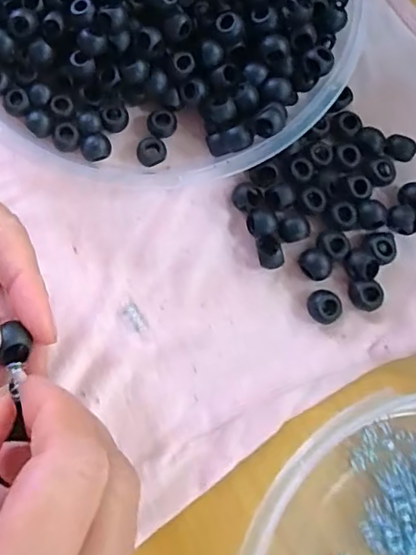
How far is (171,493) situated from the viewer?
0.279 m

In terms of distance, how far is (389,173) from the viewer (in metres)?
0.290

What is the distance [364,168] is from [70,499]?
210mm

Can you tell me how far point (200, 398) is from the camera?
279 mm

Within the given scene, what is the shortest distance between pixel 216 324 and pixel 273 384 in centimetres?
3.7

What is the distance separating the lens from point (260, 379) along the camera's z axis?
0.285 metres

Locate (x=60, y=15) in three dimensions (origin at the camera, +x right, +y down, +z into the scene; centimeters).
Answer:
(-7.5, -13.4, 24.0)

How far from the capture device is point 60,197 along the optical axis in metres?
0.270

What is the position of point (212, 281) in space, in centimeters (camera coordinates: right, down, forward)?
(0.1, -0.2, 28.2)

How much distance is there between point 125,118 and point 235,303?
0.109 m

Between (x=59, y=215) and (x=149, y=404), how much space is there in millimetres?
100

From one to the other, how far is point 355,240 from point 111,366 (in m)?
0.139

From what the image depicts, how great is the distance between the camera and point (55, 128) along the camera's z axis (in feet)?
0.850

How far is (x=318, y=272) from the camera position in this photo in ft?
0.927

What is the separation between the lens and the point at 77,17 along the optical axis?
9.43 inches

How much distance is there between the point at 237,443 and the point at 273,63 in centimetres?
18.2

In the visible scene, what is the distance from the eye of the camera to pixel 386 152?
0.290 m

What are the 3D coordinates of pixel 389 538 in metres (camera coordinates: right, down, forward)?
(0.074, 0.104, 0.289)
